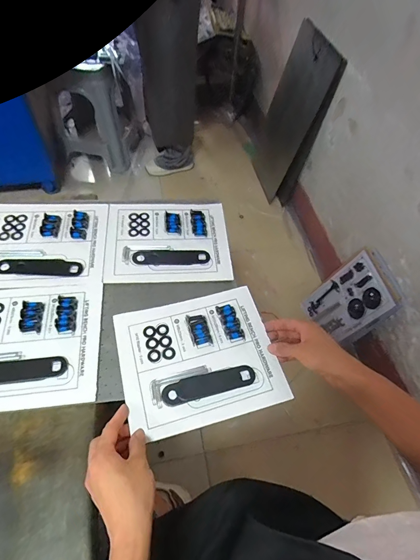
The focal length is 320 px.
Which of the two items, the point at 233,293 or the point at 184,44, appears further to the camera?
the point at 184,44

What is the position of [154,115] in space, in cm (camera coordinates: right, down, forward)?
(-27.1, -80.4, 156.5)

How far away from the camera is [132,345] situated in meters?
0.482

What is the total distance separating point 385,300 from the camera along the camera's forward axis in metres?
1.064

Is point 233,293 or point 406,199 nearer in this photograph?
point 233,293

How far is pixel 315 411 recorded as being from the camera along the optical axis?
111.1 centimetres

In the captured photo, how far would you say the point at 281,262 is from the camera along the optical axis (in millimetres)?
1534

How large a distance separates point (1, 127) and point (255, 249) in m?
1.233

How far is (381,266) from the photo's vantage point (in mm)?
1109

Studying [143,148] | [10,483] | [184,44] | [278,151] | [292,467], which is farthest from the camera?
[143,148]

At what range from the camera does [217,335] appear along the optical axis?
1.638 ft

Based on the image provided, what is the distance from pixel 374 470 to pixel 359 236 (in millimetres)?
847

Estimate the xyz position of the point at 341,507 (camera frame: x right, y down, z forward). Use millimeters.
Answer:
(436, 755, 1062)

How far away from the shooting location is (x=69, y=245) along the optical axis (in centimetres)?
57.1

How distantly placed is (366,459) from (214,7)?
8.930 feet

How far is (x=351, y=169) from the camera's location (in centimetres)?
119.5

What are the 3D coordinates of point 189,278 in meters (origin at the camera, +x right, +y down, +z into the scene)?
(-0.036, -0.002, 0.565)

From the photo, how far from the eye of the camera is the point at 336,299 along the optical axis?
1259mm

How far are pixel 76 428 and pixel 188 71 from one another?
59.03 inches

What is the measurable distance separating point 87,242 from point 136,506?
1.377 ft

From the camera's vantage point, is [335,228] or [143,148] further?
[143,148]

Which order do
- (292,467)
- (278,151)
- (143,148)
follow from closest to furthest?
(292,467), (278,151), (143,148)

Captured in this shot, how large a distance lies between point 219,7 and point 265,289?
1989mm
